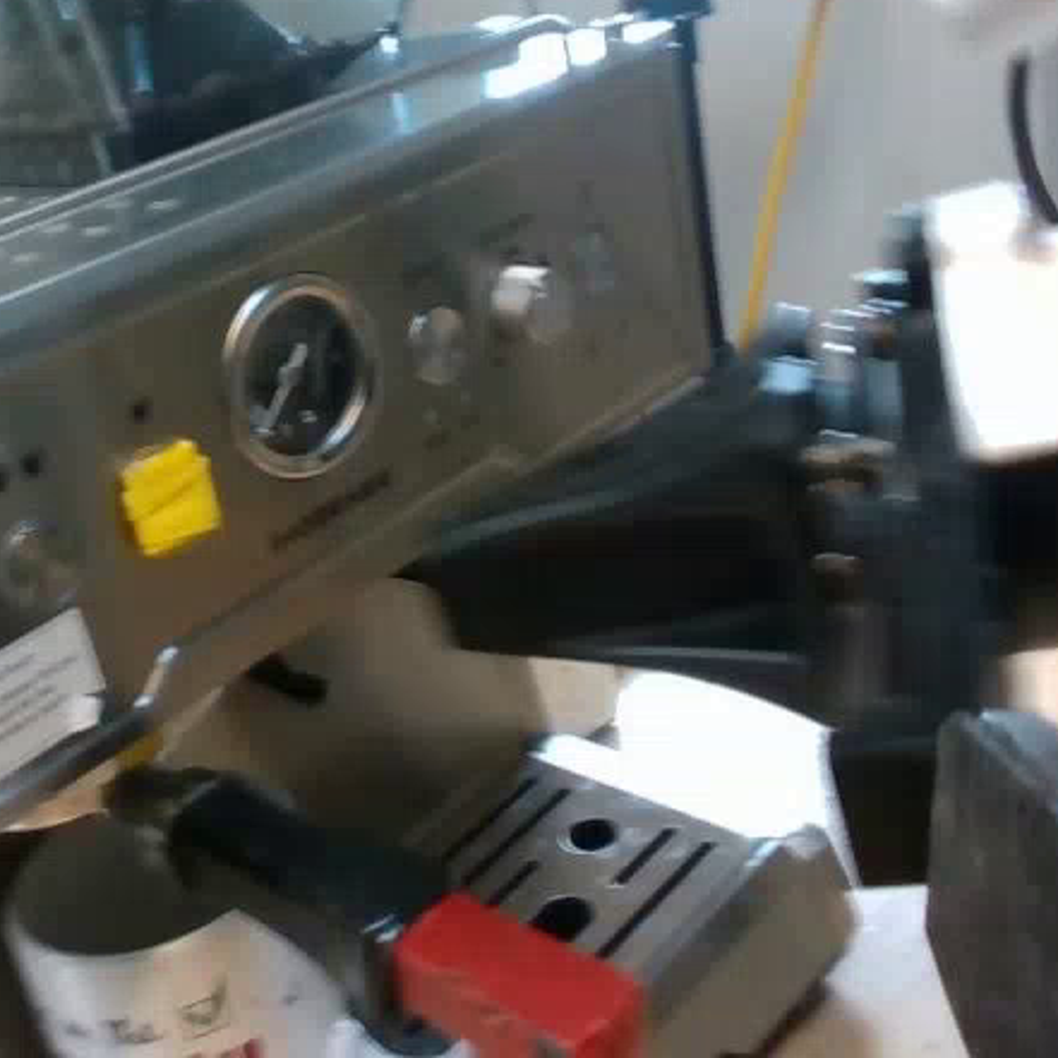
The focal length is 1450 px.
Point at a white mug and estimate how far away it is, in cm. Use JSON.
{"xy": [133, 972], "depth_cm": 36.7}
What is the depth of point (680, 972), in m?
0.451
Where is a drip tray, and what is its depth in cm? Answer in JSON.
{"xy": [651, 855], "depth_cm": 50.0}
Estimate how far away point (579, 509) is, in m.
0.258
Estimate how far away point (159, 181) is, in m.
0.336
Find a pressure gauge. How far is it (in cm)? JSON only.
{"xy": [298, 375], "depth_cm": 32.4}
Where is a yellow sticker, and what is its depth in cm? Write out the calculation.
Location: (166, 497)
Edge pixels: (151, 449), (185, 546)
Apparent size = √((185 − 151)² + (546 − 449)²) = 103 px
Real size ≈ 2.2 cm
Distance from the camera = focal length × real size / apparent size = 1450 × 2.2 / 103 = 31.0 cm
